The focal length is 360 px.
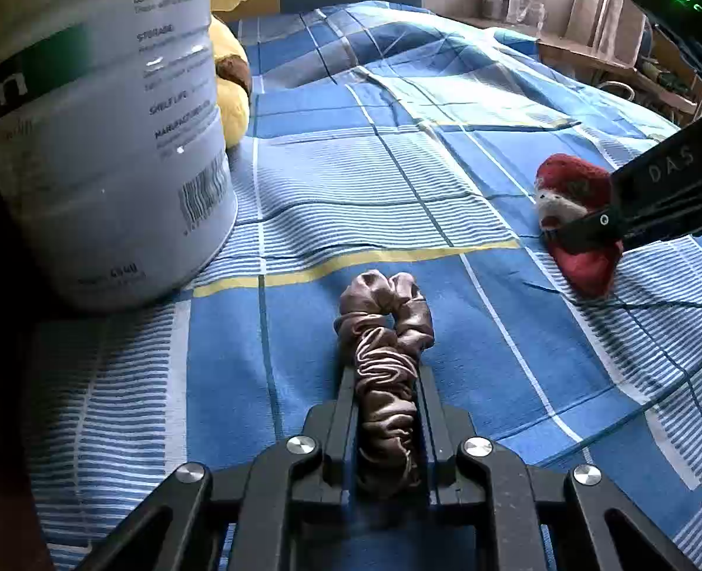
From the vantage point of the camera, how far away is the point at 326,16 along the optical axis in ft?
1.795

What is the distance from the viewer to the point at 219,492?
65 millimetres

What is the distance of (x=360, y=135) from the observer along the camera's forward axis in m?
0.260

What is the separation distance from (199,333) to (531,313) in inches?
5.56

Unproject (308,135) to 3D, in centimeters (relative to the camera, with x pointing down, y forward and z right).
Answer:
(-11.5, 26.0, -3.5)

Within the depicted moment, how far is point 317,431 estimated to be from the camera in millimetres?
85

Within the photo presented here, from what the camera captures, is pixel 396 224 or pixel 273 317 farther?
pixel 396 224

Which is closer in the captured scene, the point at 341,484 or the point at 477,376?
the point at 341,484

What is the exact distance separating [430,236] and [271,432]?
122 millimetres

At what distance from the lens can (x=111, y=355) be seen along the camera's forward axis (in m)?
0.127

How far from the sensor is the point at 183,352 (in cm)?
13.1

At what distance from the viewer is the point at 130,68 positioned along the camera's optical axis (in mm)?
89

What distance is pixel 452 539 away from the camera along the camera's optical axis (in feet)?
0.273

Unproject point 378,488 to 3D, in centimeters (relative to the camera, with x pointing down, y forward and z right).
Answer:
(5.8, 9.0, 0.7)

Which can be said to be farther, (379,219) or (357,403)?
(379,219)

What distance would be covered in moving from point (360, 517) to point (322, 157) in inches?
8.45

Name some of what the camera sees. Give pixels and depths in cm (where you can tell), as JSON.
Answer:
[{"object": "tall white tin can", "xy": [95, 107]}, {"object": "small red plush toy", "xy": [577, 189], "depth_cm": 16.7}, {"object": "brown satin scrunchie", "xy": [386, 342], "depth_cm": 11.4}, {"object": "blue checked bedspread", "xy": [506, 136], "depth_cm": 27.2}]

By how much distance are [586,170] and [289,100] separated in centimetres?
26.9
